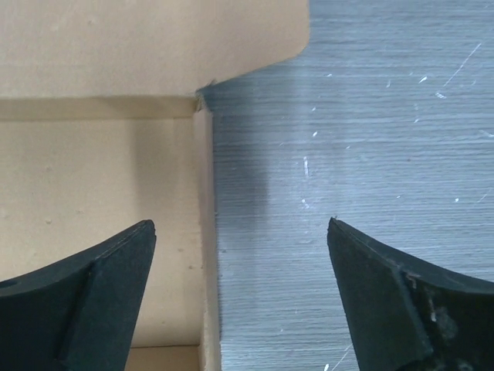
gripper pushed 30 mm where it points... still short of the lid?
Answer:
yes
left or right of the jaws: the lid
Answer:
left
How far must the end effector move forward until its tips are level with the box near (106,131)? In millimeters, please. Roughly is fine. Just the number.
Answer:
83
